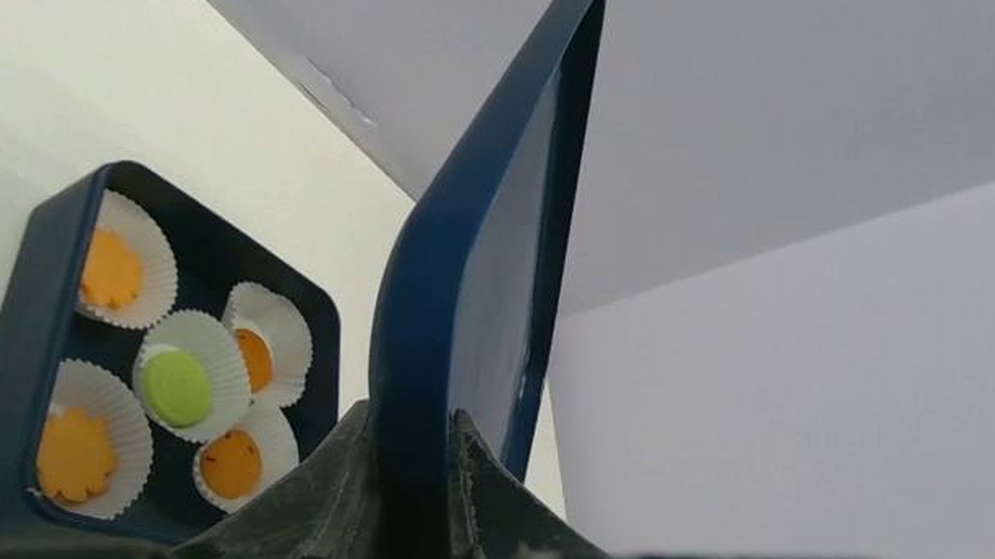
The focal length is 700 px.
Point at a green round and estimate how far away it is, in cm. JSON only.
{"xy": [177, 386], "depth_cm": 39.9}
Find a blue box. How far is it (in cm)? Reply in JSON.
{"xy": [0, 475], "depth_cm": 27.0}
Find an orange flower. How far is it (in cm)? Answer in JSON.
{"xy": [75, 451], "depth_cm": 32.8}
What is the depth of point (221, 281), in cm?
44.8
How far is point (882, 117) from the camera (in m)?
0.721
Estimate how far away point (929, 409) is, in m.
0.761
